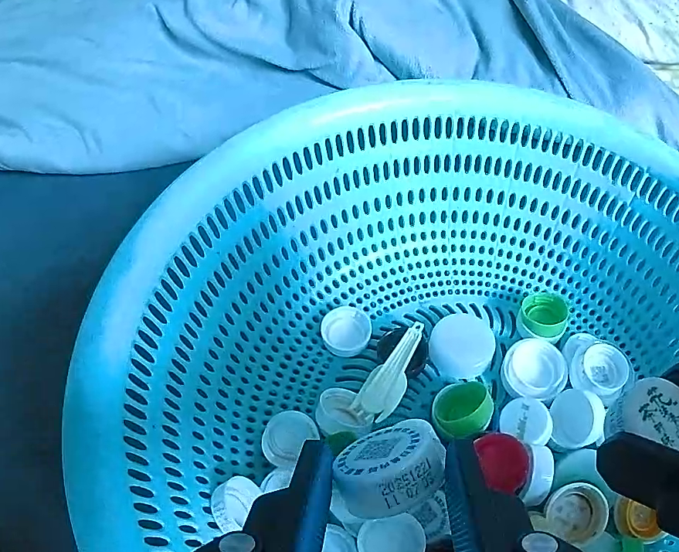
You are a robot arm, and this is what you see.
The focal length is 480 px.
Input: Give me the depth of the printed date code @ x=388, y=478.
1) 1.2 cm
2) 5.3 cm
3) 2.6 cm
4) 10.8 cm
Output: 4
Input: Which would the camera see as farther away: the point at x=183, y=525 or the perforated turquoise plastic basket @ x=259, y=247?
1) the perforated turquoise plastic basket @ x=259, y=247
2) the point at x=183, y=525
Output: 1
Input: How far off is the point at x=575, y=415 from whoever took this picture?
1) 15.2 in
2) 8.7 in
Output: 2
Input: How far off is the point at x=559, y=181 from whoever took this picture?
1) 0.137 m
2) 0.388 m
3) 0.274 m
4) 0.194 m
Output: 3
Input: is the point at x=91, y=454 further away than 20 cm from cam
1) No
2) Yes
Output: 1
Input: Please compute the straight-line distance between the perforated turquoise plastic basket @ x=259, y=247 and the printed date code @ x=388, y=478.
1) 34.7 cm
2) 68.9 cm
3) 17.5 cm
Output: 3
